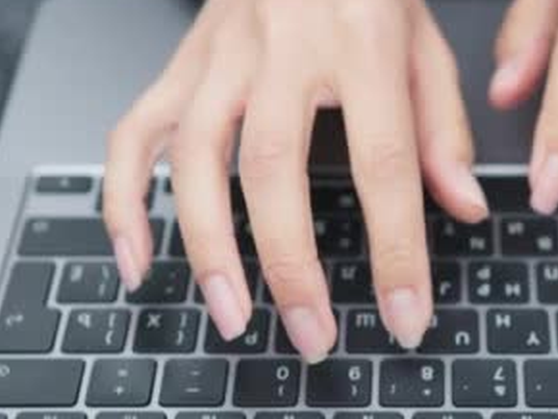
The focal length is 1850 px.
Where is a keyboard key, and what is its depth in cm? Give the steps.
Pixel: (72, 237)
Opposite edges: (20, 239), (160, 233)
Span in the image = √((160 - 20)² + (239 - 233)²) = 140 px
Actual span ≈ 4.1 cm
Distance from the camera = focal length × actual span / span in the image = 1850 × 4.1 / 140 = 54.2 cm
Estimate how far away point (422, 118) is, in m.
0.54
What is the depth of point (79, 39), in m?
0.60
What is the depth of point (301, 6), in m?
0.54
